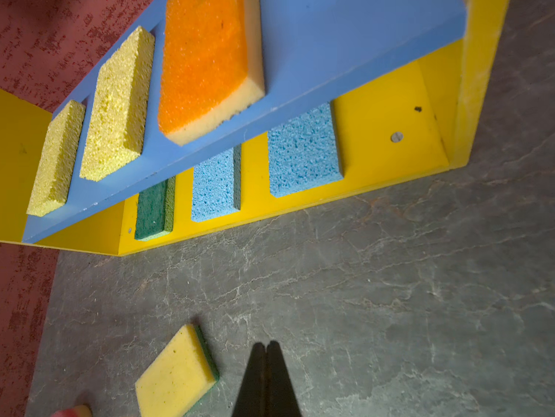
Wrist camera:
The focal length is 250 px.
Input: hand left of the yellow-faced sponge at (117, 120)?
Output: no
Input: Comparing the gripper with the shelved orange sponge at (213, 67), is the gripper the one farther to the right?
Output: yes
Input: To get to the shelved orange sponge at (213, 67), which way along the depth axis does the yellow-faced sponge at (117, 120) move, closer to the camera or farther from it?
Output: closer
